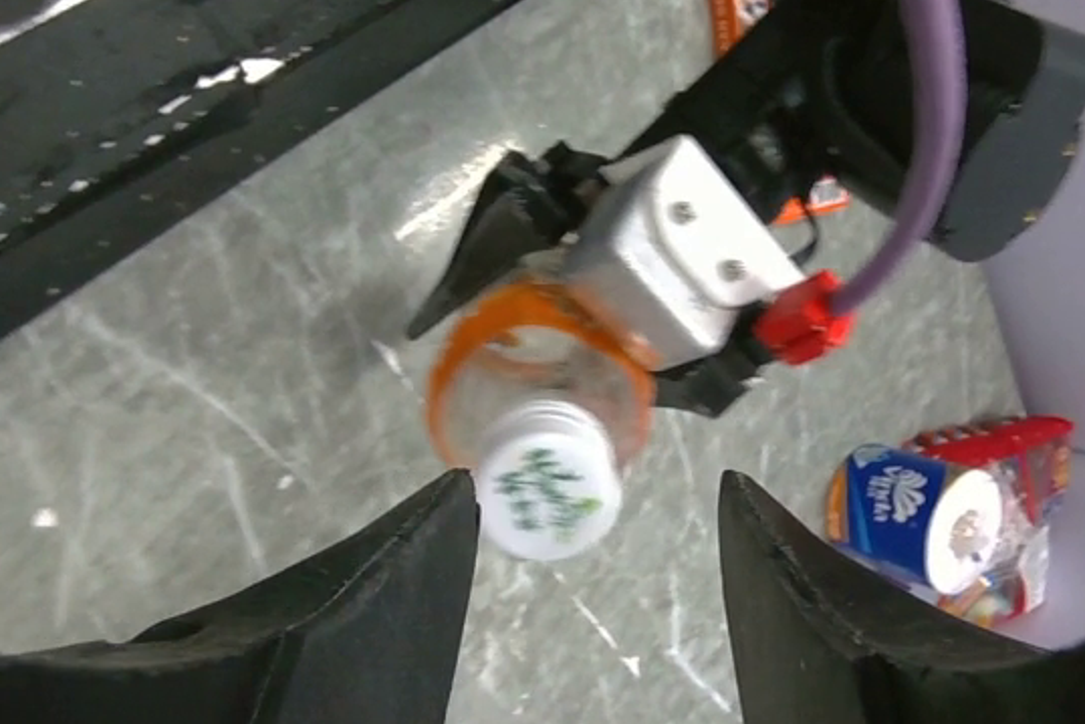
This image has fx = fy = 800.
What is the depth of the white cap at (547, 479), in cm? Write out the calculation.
Physical size ≈ 3.5 cm
Edges: (535, 400), (560, 559)
Size in pixels = √((560 − 535)² + (559 − 400)²) = 161 px
Depth = focal length × physical size ÷ size in pixels = 800 × 3.5 ÷ 161 = 17.4 cm
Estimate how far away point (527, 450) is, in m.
0.163
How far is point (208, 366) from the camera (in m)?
0.396
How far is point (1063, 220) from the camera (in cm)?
71.2
